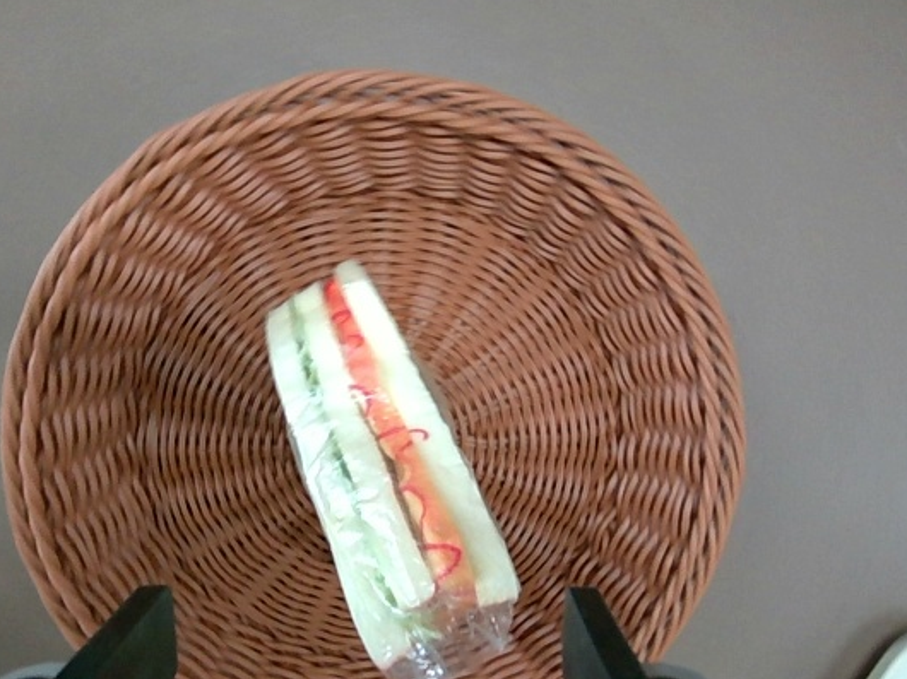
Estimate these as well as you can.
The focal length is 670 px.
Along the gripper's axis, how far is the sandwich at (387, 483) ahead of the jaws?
Roughly 2.2 inches.

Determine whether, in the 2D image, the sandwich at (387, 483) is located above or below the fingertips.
Above.

